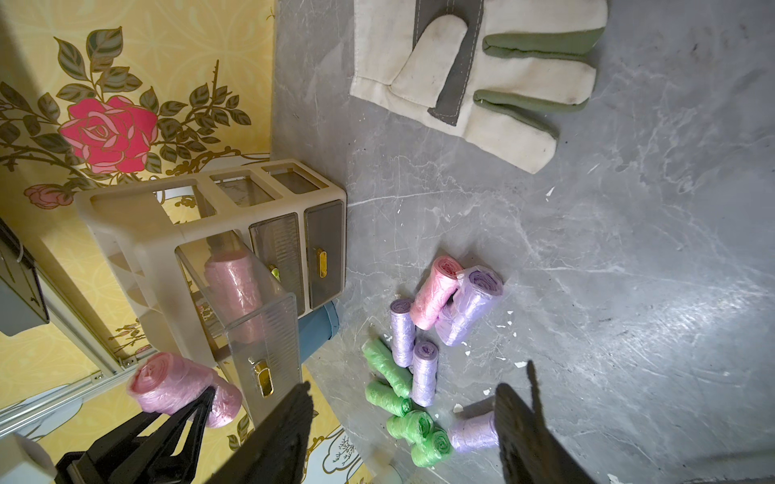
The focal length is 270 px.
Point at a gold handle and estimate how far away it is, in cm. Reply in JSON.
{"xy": [321, 253], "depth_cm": 43.0}
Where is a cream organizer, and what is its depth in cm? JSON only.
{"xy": [206, 323], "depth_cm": 35.2}
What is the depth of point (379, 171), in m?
0.37
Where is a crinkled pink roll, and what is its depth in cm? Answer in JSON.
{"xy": [440, 284], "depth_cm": 31.2}
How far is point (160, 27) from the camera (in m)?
0.38
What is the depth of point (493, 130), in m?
0.24
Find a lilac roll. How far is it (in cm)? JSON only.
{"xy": [480, 293], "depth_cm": 27.5}
